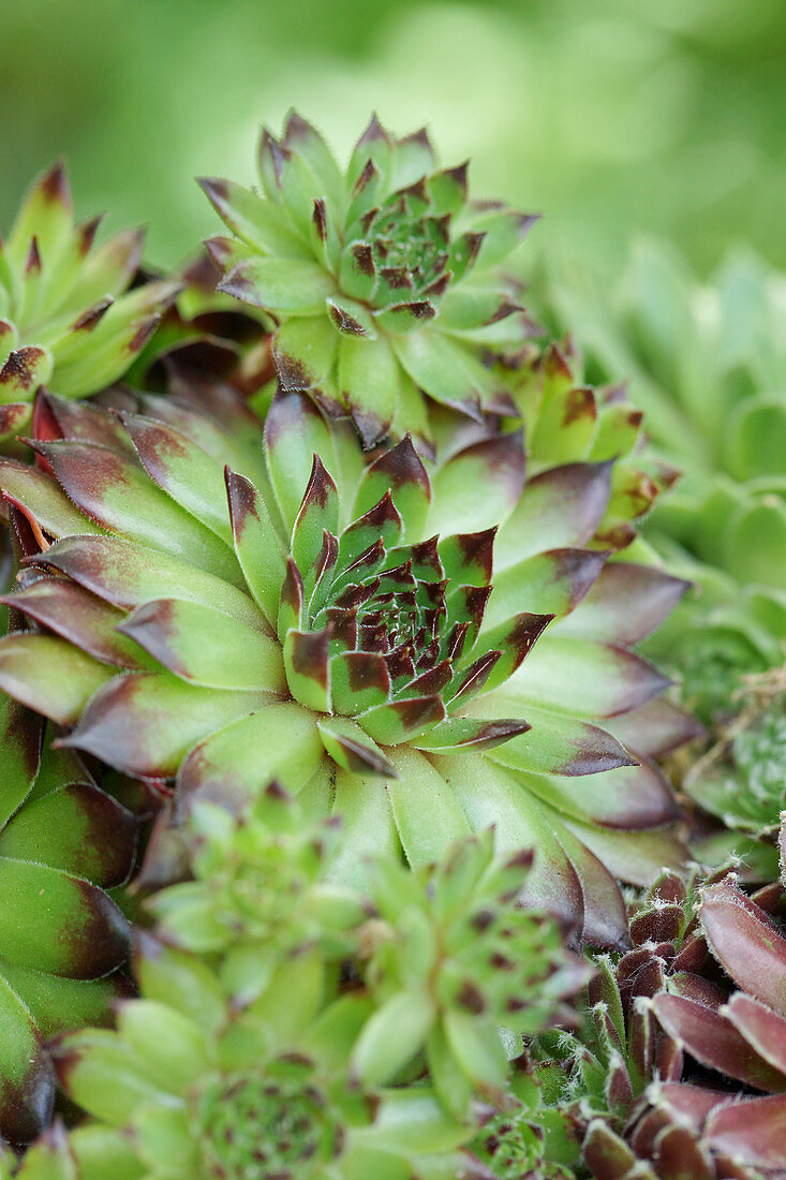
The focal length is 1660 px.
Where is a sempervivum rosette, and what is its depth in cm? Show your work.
Pixel: (374, 275)
Endpoints: (258, 155), (504, 410)
Size in pixels = √((504 - 258)² + (410 - 155)²) = 354 px
Actual size ≈ 4.3 cm
Distance = focal length · actual size / size in pixels = 1660 · 4.3 / 354 = 20.2 cm
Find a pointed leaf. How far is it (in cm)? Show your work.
Pixel: (142, 576)
Endpoints: (40, 555), (257, 609)
Size in pixels = √((257 - 40)² + (609 - 555)²) = 224 px
Actual size ≈ 2.4 cm
Distance = focal length · actual size / size in pixels = 1660 · 2.4 / 224 = 17.8 cm
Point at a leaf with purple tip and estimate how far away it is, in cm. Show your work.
Pixel: (156, 722)
Endpoints: (61, 741), (269, 698)
Size in pixels = √((269 - 61)² + (741 - 698)²) = 212 px
Actual size ≈ 2.1 cm
Distance = focal length · actual size / size in pixels = 1660 · 2.1 / 212 = 16.4 cm
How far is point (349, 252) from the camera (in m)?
0.20
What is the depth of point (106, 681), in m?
0.17
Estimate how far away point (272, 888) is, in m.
0.15
